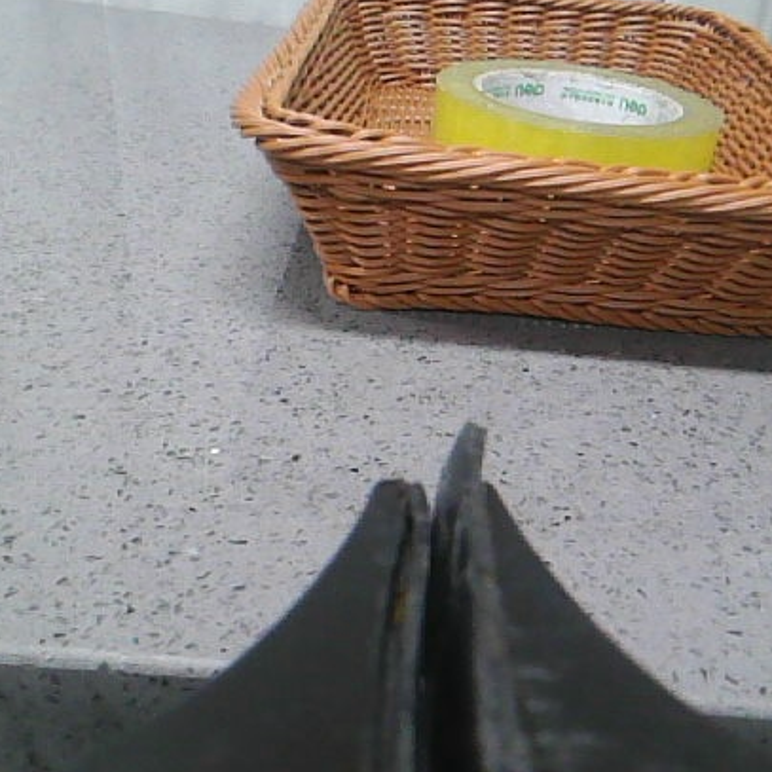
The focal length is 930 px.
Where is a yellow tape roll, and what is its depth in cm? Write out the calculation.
Pixel: (558, 122)
Edges: (437, 96), (719, 128)
Apparent span = sqrt((719 - 437)^2 + (128 - 96)^2) = 284 px
Real span: about 10.4 cm
Distance from the camera = focal length * real span / apparent span = 930 * 10.4 / 284 = 34.1 cm
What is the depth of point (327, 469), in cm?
24.2
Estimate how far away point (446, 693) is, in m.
0.090
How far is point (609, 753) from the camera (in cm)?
6.3
